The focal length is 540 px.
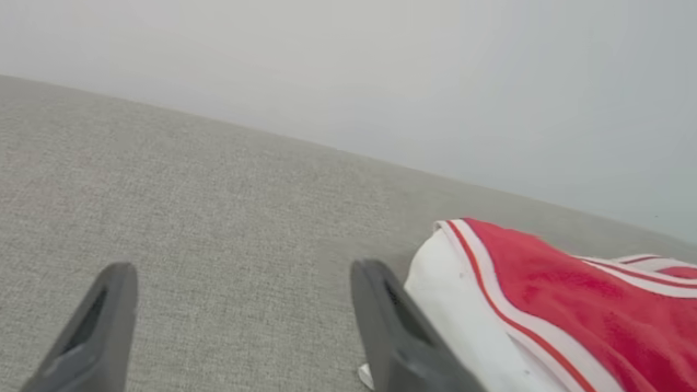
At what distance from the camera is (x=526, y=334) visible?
24.8cm

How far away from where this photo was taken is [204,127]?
0.41m

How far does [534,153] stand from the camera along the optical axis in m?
0.68

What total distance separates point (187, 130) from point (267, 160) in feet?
0.22

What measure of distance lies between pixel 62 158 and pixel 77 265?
4.40 inches

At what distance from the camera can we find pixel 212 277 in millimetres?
270

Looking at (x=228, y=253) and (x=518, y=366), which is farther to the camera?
(x=228, y=253)

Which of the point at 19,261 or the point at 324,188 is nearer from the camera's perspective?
the point at 19,261

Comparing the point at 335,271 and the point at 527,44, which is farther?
the point at 527,44

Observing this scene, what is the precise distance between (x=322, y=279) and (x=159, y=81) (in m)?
0.38

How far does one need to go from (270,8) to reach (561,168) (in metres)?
0.40

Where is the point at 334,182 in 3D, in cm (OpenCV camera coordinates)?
(-1.1, -1.0, 39.2)

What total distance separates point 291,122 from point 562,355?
431 millimetres

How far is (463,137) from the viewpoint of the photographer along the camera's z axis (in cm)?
65.7

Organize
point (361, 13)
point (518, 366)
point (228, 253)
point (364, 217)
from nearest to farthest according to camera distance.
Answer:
point (518, 366) < point (228, 253) < point (364, 217) < point (361, 13)

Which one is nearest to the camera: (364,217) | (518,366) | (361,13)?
(518,366)

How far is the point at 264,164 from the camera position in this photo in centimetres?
38.8

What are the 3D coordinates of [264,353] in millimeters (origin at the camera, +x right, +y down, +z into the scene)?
(-38, 72, 242)

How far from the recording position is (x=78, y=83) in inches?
22.04

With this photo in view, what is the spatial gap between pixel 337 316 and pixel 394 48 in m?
0.39

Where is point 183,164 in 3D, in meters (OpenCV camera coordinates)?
(-0.113, -0.021, 0.359)

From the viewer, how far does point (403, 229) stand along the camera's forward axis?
14.20 inches

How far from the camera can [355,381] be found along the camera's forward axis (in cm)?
24.6
